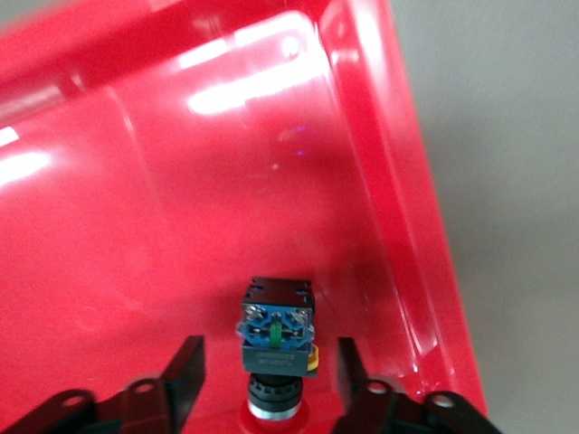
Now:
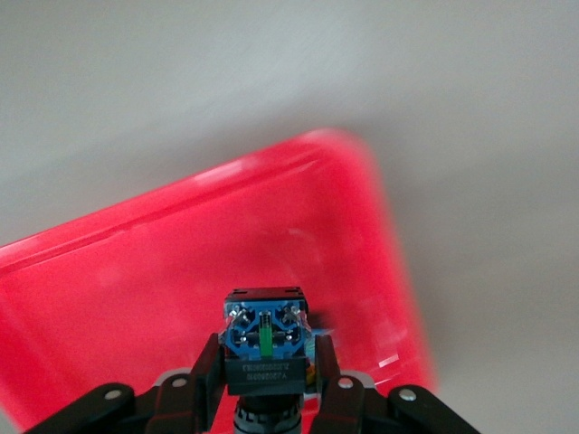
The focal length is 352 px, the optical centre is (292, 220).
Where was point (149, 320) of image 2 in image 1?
[48, 276]
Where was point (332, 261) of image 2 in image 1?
[325, 192]
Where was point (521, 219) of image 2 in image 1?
out of view
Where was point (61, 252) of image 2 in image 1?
out of view
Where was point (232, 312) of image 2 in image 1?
moved
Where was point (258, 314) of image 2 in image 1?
moved
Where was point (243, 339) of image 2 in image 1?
moved
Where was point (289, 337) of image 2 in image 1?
moved
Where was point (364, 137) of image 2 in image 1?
out of view
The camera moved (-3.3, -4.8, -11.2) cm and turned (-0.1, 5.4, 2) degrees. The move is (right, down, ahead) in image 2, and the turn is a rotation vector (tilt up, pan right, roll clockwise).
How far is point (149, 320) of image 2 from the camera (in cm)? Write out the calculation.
In image 1: (48, 276)
Lens distortion: small
Without the rotation = (48, 276) rotated by (0.1, -5.4, -2) degrees = (-2, 289)
Shift in x = -2 - 149 = -151 px
Pixels from centre = -2 - 292 = -294 px
Depth = (focal length × move right - pixels from centre × move ahead) / shift = (352 × (-3.3) - (-294) × (-11.2)) / (-151) = (-1161.6 - 3292.8) / (-151) = -4454.4 / (-151) = 29.5 cm
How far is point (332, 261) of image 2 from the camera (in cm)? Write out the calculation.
In image 1: (325, 192)
Lens distortion: small
Without the rotation = (325, 192) rotated by (0.1, -5.4, -2) degrees = (291, 191)
Shift in y = 191 - 261 = -70 px
Pixels from centre = 191 - 220 = -29 px
Depth = (focal length × move down - pixels from centre × move ahead) / shift = (352 × (-4.8) - (-29) × (-11.2)) / (-70) = (-1689.6 - 324.8) / (-70) = -2014.4 / (-70) = 28.8 cm
